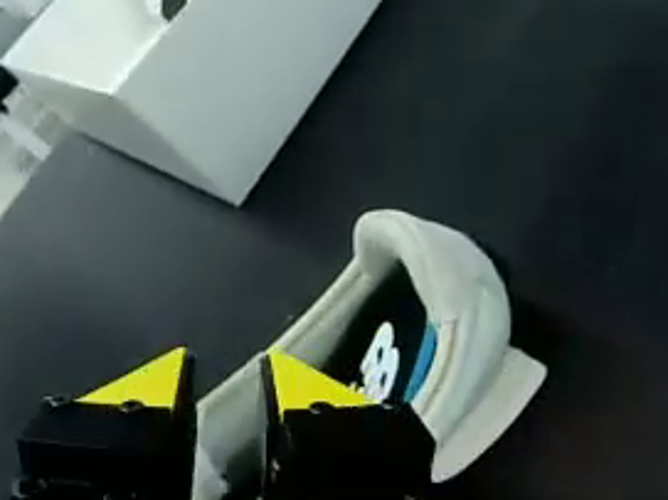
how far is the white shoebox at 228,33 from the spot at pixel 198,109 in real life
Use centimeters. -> Roughly 5.8 cm
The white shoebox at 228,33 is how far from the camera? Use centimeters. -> Roughly 33.2 cm
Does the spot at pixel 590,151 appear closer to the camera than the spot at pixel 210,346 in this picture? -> Yes
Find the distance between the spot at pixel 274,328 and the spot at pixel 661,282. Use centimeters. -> Roughly 23.0 cm
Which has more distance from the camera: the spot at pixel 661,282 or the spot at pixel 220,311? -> The spot at pixel 220,311
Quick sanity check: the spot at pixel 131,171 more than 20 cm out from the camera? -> Yes
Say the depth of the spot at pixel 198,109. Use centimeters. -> Roughly 33.7 cm
